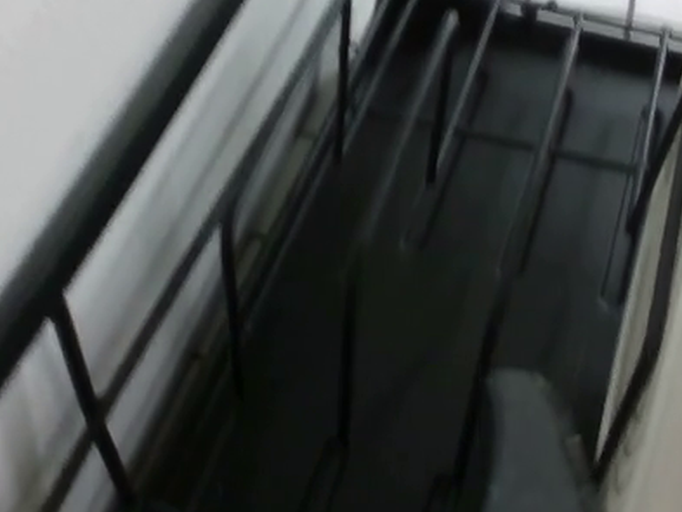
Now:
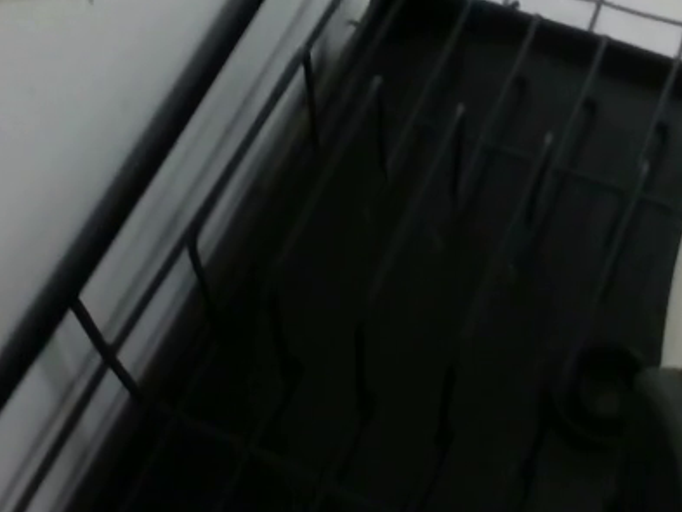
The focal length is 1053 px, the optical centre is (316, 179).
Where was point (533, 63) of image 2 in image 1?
[579, 67]
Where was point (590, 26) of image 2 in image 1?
[627, 29]
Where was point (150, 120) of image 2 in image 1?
[151, 64]
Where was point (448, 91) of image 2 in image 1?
[484, 101]
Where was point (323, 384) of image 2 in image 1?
[385, 463]
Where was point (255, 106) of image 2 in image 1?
[259, 109]
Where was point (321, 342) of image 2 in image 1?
[374, 408]
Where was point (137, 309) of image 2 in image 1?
[130, 357]
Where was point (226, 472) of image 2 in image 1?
out of view
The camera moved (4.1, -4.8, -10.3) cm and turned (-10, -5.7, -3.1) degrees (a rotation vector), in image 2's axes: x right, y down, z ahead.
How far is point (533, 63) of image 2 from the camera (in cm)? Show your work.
In image 1: (579, 67)
Lens distortion: small
With the camera's turn undone = (579, 67) rotated by (10, 5.7, 3.1) degrees = (716, -113)
Parallax in x = 716 − 533 = 183 px
Pixels from centre = 716 − 316 = 400 px
Depth = (focal length × move right − pixels from centre × move ahead) / parallax = (1053 × 4.1 − 400 × (-10.3)) / 183 = (4317.3 − (-4120)) / 183 = 8437.3 / 183 = 46.1 cm
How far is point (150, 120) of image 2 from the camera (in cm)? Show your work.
In image 1: (151, 64)
Lens distortion: small
With the camera's turn undone = (151, 64) rotated by (10, 5.7, 3.1) degrees = (265, -132)
Parallax in y = -132 − 120 = -252 px
Pixels from centre = -132 − 179 = -311 px
Depth = (focal length × move down − pixels from centre × move ahead) / parallax = (1053 × (-4.8) − (-311) × (-10.3)) / (-252) = (-5054.4 − 3203.3) / (-252) = -8257.7 / (-252) = 32.8 cm
